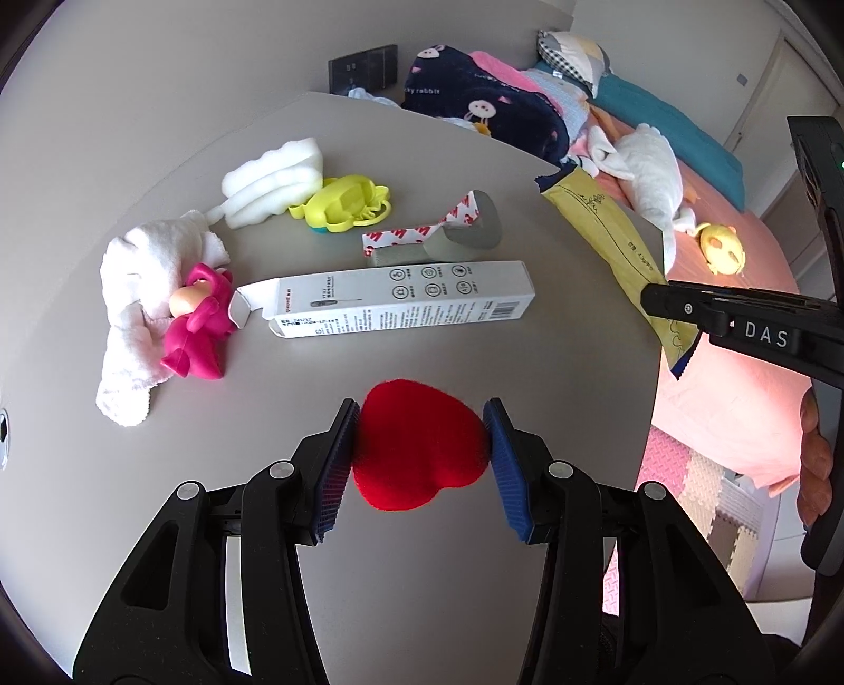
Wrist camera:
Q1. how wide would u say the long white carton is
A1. approximately 33 mm

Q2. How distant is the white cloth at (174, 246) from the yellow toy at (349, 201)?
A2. approximately 116 mm

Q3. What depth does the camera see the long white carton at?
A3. approximately 163 mm

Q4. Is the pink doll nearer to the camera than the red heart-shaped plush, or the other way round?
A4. the red heart-shaped plush

